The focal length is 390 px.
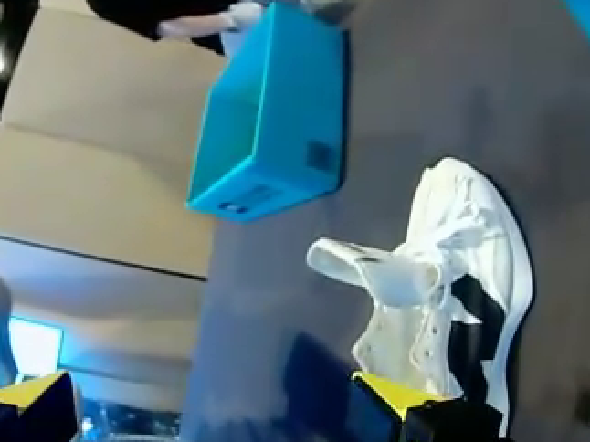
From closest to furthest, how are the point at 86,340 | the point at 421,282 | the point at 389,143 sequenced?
the point at 421,282, the point at 389,143, the point at 86,340

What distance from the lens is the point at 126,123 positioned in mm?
2058

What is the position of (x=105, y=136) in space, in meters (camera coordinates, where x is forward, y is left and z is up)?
(2.006, 1.084, 0.512)

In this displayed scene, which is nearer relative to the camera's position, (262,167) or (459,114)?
(459,114)

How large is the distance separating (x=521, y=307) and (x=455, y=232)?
0.276 ft

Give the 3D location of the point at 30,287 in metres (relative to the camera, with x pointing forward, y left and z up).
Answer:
(1.586, 1.321, -0.335)

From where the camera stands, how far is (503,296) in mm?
260

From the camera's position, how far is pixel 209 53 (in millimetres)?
2272

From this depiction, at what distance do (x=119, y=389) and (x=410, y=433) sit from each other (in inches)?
86.89

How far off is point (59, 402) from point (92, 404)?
87.48 inches

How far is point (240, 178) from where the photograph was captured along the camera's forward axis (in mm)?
575

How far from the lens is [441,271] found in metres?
0.254

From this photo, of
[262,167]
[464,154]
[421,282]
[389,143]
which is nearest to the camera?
[421,282]

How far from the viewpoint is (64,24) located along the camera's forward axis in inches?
73.30

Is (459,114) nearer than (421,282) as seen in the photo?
No

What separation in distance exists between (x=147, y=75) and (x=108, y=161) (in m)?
0.593

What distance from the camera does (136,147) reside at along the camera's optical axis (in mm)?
2083

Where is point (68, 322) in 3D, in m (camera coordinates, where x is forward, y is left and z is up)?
(1.693, 1.156, -0.530)

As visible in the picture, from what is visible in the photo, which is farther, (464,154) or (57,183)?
(57,183)

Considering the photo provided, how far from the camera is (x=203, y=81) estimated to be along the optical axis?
225.5 cm

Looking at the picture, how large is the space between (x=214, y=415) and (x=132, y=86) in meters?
1.974

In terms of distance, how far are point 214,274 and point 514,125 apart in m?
0.821

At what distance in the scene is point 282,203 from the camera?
0.680 metres
